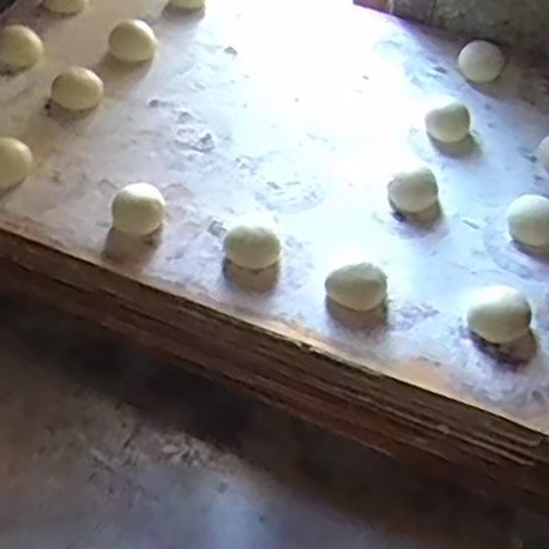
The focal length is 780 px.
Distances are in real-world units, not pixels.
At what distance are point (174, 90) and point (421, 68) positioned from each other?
0.821ft

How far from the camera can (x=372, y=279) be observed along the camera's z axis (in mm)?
564

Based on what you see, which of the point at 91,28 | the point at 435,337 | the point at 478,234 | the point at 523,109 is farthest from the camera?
the point at 91,28

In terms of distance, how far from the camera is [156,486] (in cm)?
57.3

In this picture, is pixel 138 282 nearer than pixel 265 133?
Yes

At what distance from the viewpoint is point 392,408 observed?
566 mm

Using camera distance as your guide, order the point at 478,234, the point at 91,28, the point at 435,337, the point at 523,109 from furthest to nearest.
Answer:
the point at 91,28, the point at 523,109, the point at 478,234, the point at 435,337

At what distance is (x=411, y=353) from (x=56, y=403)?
0.895 feet

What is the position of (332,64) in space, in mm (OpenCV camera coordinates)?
(59, -213, 766)

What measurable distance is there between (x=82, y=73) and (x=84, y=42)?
0.121 m

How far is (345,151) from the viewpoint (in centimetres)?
68.8

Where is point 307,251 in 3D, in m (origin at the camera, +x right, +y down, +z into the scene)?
(0.026, -0.019, 0.611)

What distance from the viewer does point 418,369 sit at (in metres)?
0.549

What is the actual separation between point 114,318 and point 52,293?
0.191 feet

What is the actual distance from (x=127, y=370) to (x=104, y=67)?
11.67 inches

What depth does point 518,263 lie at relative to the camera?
24.24 inches

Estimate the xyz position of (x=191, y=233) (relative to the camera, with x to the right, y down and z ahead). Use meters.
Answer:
(-0.066, -0.034, 0.619)

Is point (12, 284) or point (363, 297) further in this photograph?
point (12, 284)

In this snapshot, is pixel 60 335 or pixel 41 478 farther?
pixel 60 335

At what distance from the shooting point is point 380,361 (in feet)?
1.812

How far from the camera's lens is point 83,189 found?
64.2cm

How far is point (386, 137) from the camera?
0.707 metres

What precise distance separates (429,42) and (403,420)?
0.429 meters
